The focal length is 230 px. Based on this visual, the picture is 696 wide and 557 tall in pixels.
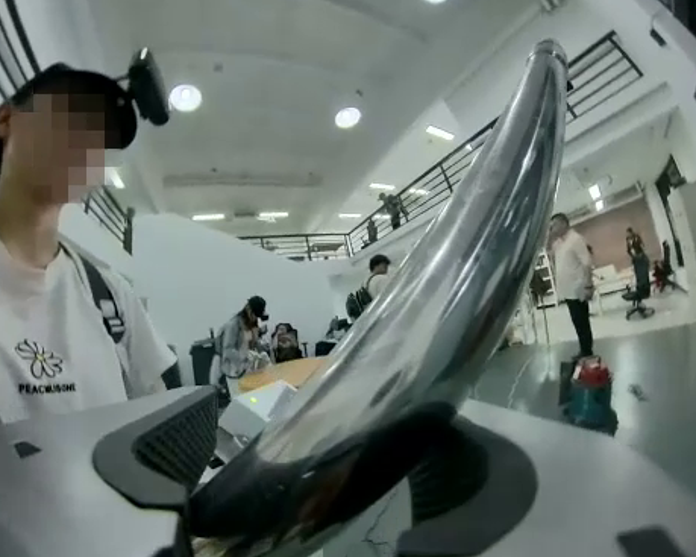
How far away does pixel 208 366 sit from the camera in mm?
2947

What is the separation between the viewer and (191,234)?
148.93 inches

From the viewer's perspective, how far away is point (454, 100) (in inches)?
156.70

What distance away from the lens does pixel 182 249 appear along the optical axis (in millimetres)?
3621

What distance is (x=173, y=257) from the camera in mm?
3504

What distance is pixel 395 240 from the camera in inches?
223.86

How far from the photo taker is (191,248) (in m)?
3.730
